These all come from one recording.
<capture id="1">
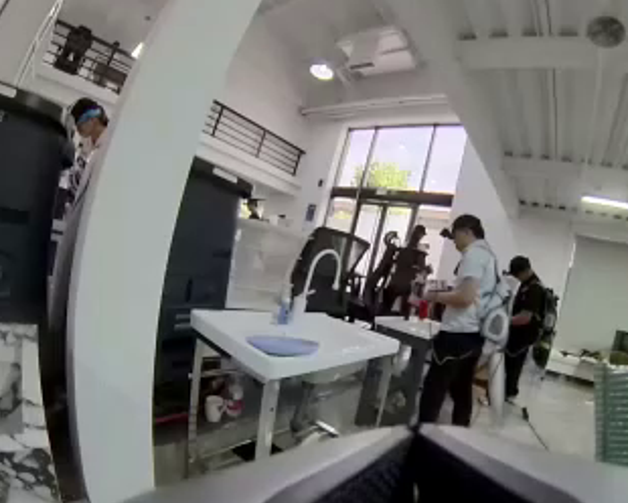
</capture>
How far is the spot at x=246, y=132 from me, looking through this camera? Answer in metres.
around 6.45 meters
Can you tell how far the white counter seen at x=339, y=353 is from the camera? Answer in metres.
around 0.96 meters
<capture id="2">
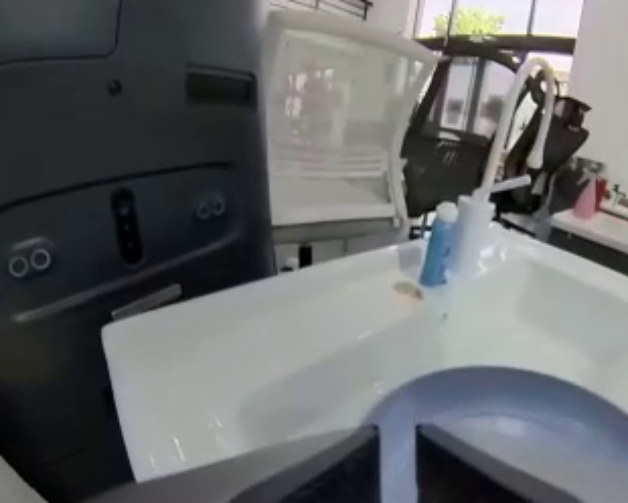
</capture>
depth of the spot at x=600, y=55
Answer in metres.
around 2.43 meters
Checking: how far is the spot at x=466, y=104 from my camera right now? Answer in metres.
around 0.87 meters
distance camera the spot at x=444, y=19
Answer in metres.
around 4.32 meters
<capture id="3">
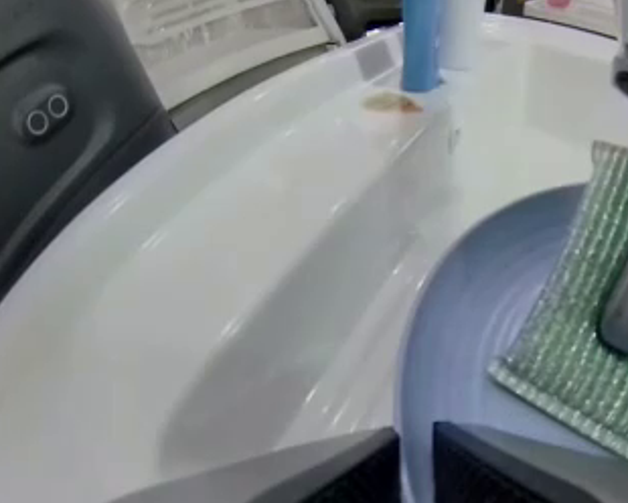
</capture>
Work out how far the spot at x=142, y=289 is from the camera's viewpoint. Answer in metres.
around 0.14 meters
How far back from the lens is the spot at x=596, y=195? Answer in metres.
around 0.09 meters
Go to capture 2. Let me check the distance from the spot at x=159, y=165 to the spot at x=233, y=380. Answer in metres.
around 0.27 meters
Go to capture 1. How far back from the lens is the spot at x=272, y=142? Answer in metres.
around 6.95 meters
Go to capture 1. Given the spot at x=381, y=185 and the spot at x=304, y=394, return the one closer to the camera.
the spot at x=304, y=394
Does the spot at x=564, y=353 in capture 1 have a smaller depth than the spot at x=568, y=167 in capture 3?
no
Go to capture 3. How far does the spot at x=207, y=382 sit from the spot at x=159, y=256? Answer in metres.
around 0.07 meters
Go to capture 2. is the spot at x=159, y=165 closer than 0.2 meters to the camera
no
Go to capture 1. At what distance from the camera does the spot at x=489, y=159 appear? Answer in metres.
around 3.03 meters
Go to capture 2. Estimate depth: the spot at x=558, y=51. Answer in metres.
around 3.00 meters
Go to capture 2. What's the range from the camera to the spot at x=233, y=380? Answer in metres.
around 0.23 meters
